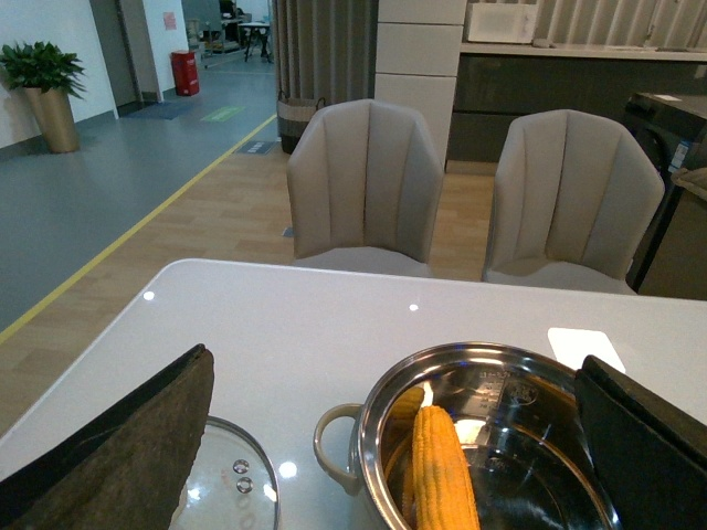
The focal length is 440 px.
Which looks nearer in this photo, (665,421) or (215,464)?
(665,421)

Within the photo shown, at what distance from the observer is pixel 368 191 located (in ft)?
4.596

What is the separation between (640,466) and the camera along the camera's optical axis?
0.080 m

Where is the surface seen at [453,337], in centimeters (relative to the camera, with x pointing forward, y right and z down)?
(67.0, 15.2, 10.0)

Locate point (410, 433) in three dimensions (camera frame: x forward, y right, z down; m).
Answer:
(0.401, 0.052, 0.148)

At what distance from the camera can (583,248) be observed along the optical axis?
1400 millimetres

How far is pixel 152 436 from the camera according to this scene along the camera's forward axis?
0.243 ft

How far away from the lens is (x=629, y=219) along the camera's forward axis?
1.266 m

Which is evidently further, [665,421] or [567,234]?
[567,234]

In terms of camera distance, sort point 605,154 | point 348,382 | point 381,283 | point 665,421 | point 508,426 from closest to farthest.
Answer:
point 665,421, point 508,426, point 348,382, point 381,283, point 605,154

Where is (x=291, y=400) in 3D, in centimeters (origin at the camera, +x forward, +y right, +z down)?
(55.5, -7.8, 16.2)

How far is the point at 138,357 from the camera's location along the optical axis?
2.034 feet

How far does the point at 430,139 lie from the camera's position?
1260mm

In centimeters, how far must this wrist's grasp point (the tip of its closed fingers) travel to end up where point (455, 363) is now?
32.7

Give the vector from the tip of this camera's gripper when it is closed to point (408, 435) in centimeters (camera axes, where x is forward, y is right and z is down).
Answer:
(29.9, 4.1, 12.8)

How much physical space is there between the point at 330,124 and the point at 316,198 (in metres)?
0.224

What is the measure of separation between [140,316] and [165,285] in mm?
93

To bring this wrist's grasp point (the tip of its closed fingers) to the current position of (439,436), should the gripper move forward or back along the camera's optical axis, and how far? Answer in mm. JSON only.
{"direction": "forward", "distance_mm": 246}

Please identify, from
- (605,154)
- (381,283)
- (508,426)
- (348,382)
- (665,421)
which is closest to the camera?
(665,421)

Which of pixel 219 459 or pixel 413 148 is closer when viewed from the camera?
pixel 219 459

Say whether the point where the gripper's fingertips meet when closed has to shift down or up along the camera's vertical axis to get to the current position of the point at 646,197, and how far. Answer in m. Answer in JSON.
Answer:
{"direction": "up", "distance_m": 0.229}

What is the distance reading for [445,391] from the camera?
1.357ft

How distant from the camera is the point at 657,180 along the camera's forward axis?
119.6 centimetres

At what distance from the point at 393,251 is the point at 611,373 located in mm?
1419

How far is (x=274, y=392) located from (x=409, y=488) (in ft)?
0.810

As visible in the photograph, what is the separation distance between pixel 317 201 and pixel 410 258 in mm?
357

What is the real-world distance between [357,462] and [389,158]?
1101mm
